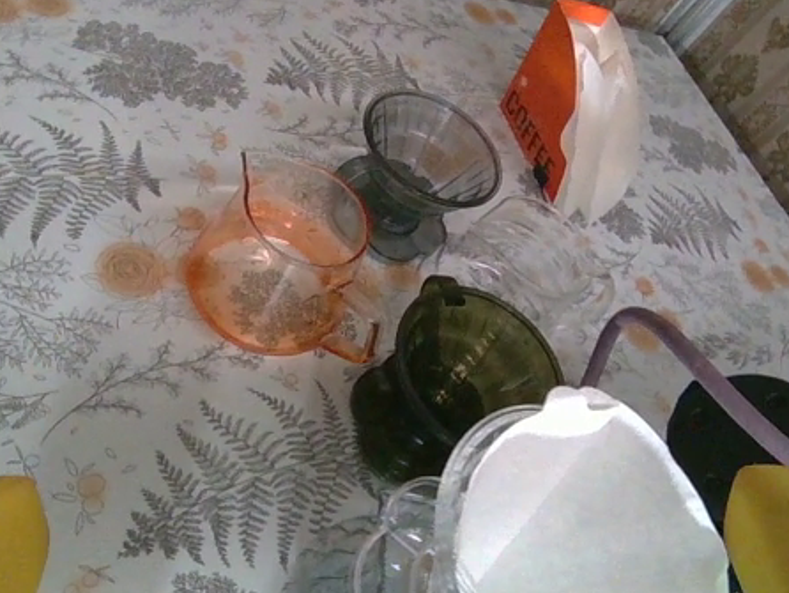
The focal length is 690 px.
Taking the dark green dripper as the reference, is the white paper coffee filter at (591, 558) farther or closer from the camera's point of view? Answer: Closer
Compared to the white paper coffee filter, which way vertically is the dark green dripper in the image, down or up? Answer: Up
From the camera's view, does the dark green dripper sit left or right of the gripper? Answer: Right
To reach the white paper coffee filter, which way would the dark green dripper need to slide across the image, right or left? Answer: Right
